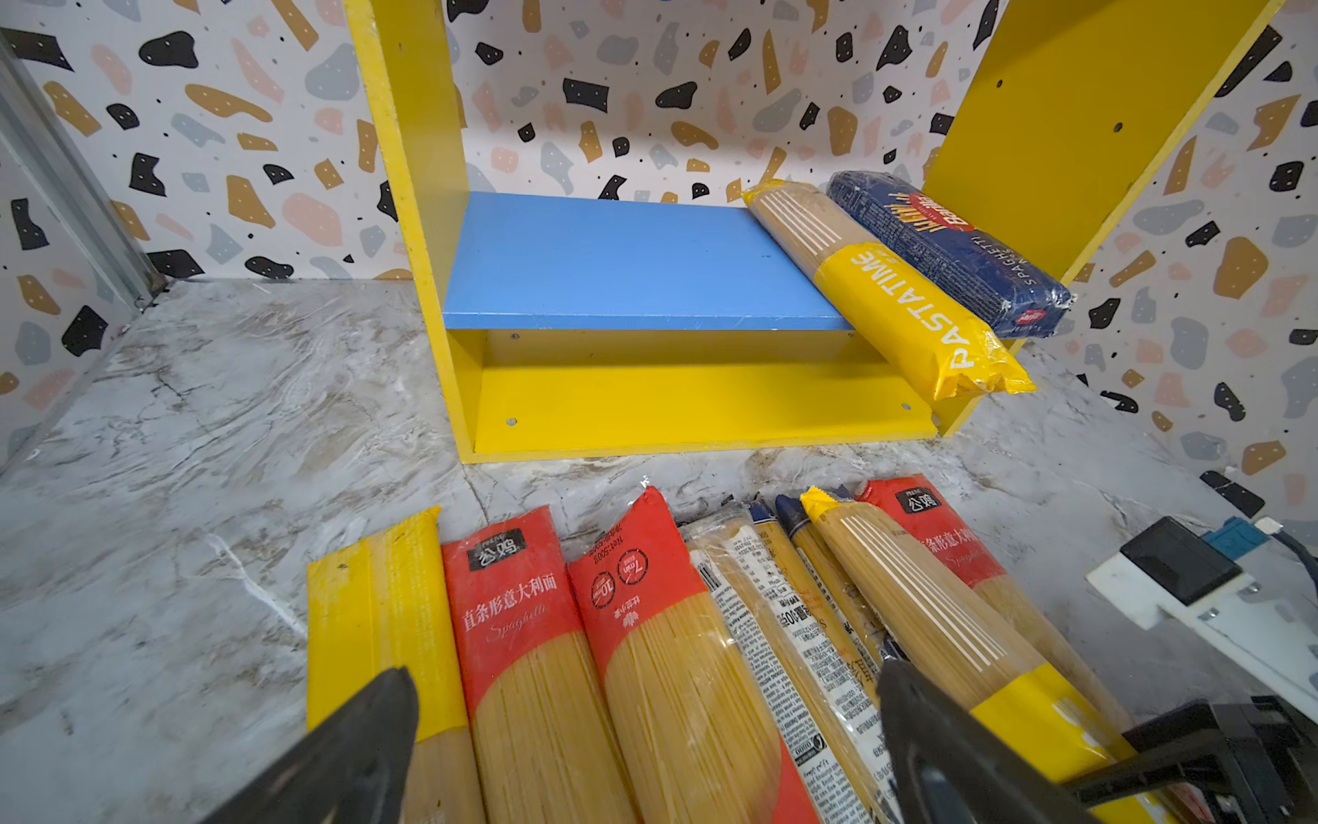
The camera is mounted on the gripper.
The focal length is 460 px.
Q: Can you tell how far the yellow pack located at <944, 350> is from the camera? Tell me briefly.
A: 0.297 m.
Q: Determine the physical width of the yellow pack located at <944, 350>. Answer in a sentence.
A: I'd put it at 0.059 m.
